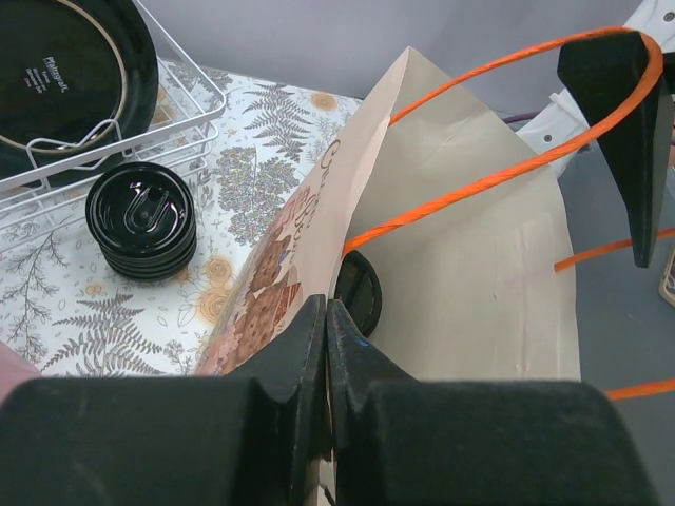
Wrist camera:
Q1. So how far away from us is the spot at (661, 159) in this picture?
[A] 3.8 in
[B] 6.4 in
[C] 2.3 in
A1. [B]

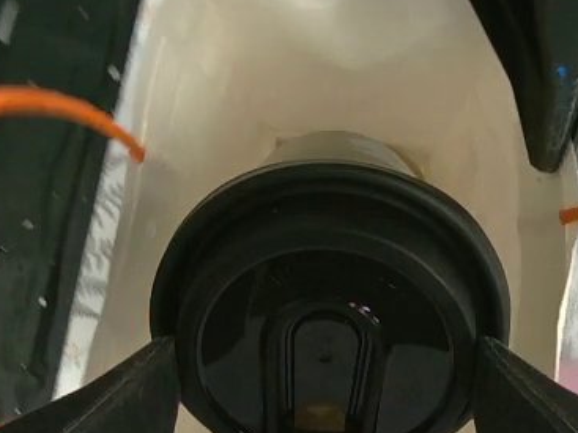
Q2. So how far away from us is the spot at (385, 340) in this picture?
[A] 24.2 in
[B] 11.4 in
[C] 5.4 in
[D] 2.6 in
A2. [C]

